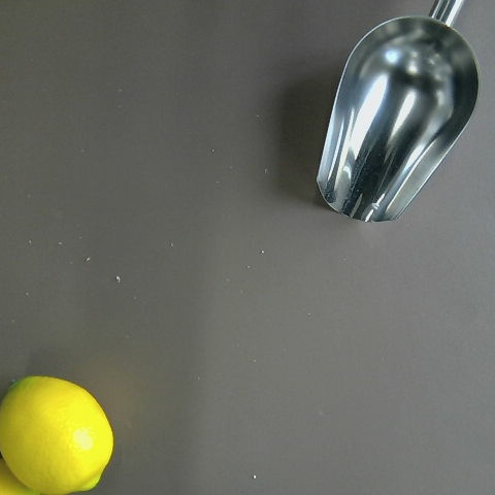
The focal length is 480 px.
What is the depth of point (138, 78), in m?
0.36
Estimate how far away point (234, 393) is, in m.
0.38
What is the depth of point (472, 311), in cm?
38.5
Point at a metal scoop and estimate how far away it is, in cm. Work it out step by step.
Location: (406, 92)
Edge pixels: (339, 86), (463, 127)
Size in the image = √((463 − 339)² + (127 − 86)²) = 131 px
Physical size ≈ 9.4 cm
Distance from the camera = focal length × physical size ÷ size in the image = 480 × 9.4 ÷ 131 = 34.4 cm
